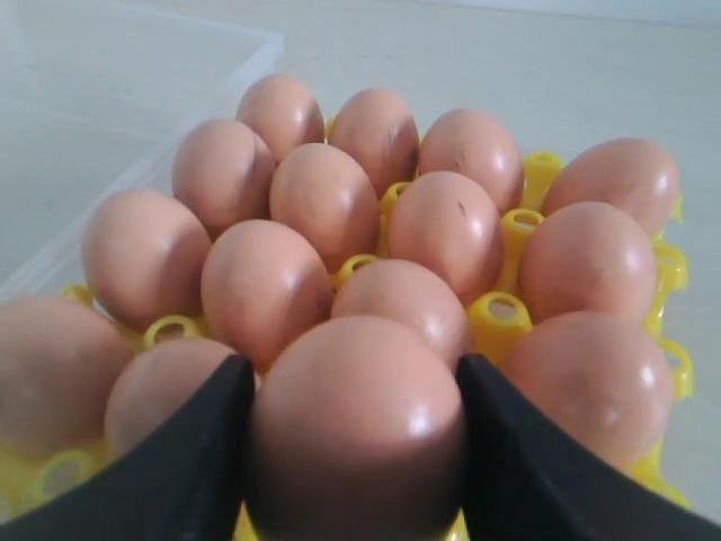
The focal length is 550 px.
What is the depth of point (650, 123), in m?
0.343
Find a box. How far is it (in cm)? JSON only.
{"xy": [106, 81], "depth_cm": 38.3}
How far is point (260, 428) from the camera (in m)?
0.096
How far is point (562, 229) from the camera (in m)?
0.176
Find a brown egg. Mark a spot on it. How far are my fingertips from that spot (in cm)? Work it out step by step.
Where the fingertips would meet: at (356, 394), depth ≈ 12.0 cm
Brown egg: at (356, 427), depth ≈ 8.9 cm
Ahead = object depth − fingertip depth = 8.9 − 12.0 = -3.1 cm
Right of the fingertips ≈ 0.0 cm
Down from the fingertips ≈ -0.3 cm
Total distance = √(ahead² + right² + down²) = √((-3.1)² + 0.0² + (-0.3)²) = 3.1 cm
